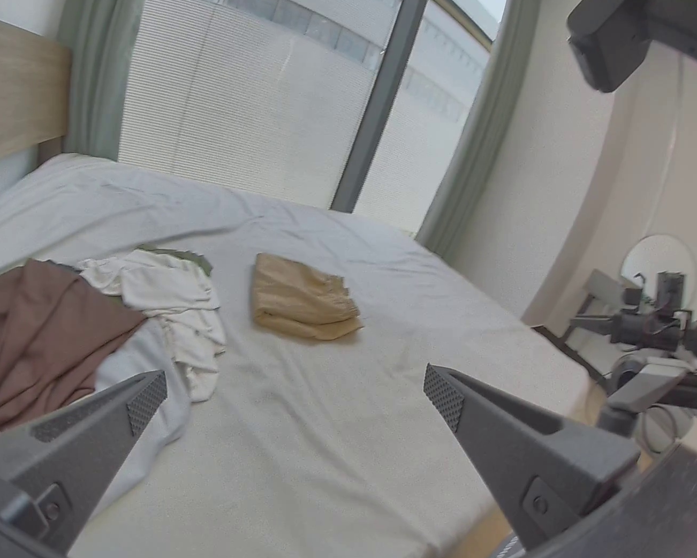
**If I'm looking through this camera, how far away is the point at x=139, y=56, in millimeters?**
about 782 mm

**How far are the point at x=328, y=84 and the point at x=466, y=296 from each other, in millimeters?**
about 1334 mm

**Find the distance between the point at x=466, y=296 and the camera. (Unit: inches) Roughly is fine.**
about 47 in

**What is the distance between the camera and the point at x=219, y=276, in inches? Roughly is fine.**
about 23 in

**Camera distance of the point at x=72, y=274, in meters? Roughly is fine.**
about 0.31 m

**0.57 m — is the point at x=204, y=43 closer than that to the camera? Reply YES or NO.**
NO

